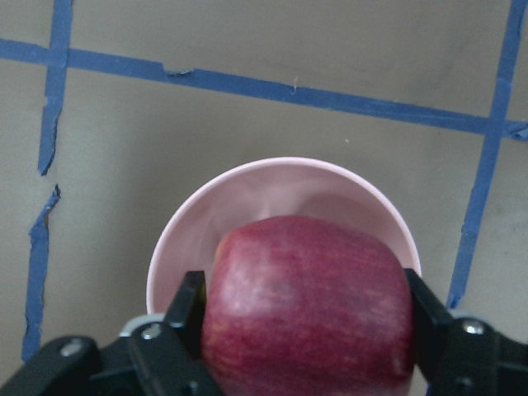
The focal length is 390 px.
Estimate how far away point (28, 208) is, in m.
0.211
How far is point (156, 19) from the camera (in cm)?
20.3
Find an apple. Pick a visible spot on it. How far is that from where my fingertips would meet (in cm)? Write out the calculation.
Where the fingertips would meet: pixel (298, 290), depth ≈ 15.9 cm
Apple: pixel (308, 318), depth ≈ 10.9 cm
Ahead = object depth - fingertip depth = 10.9 - 15.9 = -5.0 cm
Right of the fingertips ≈ -0.1 cm
Down from the fingertips ≈ -0.4 cm
Distance = √(ahead² + right² + down²) = √((-5.0)² + (-0.1)² + (-0.4)²) = 5.0 cm
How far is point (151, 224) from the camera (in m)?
0.216
